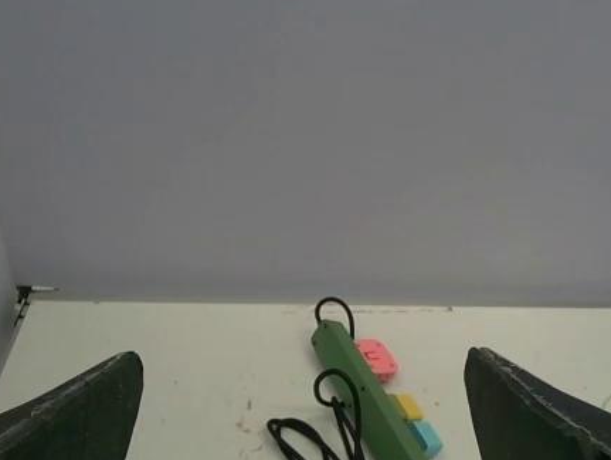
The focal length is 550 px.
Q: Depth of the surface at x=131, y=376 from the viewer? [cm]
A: approximately 13.9 cm
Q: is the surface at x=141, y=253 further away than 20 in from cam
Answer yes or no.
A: yes
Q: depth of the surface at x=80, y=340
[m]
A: approximately 0.766 m
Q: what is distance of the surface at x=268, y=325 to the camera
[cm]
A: approximately 83.4 cm
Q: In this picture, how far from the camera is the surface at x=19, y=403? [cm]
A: approximately 66.6 cm
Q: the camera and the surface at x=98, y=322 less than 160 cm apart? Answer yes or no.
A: yes
